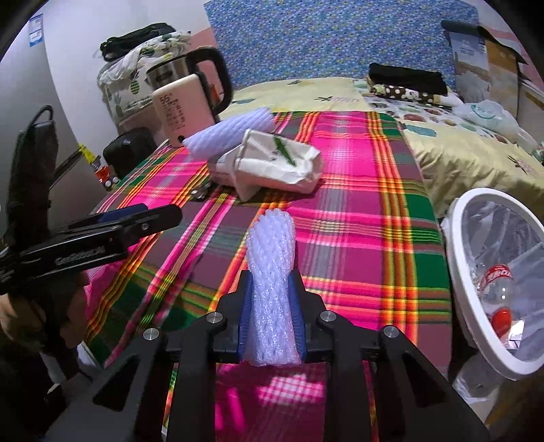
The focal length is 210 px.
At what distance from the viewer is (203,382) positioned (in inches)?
1.84

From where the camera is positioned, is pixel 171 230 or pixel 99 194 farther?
pixel 99 194

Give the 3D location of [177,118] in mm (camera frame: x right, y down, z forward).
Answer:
(-199, -241, 400)

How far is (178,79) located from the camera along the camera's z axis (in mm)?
352

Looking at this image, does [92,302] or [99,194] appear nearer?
[92,302]

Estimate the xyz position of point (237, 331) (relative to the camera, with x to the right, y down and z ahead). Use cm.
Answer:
(-1.1, 4.1, 7.3)

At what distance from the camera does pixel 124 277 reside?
19.5 centimetres

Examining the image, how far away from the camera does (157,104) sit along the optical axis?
377 millimetres

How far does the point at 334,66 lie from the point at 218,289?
4.739 ft

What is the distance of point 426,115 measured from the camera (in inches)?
21.53

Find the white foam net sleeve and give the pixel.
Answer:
(271, 289)

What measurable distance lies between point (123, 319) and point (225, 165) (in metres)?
0.197

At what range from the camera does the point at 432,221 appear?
0.161 metres

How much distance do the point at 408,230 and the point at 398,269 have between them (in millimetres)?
47

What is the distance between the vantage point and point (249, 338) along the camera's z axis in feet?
0.314

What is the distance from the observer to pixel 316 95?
2.818ft

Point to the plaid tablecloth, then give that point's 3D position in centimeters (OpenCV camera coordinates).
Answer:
[357,204], at (9.3, -2.1, 19.9)

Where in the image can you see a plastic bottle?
(496, 289)

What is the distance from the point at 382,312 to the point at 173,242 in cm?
21.2

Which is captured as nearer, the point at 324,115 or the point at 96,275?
the point at 96,275
